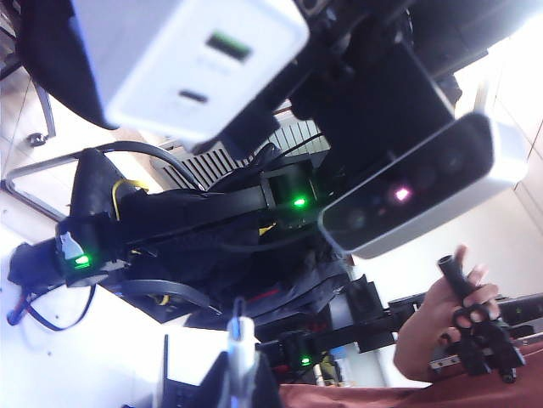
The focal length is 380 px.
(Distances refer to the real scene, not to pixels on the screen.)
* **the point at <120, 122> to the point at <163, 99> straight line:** 11mm
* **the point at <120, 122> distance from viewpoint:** 83mm
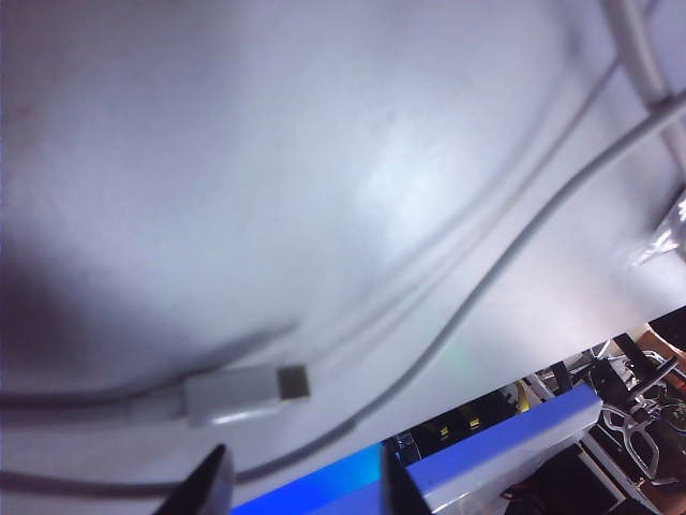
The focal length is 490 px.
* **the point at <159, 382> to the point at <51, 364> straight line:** 22mm
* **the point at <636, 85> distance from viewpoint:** 110mm
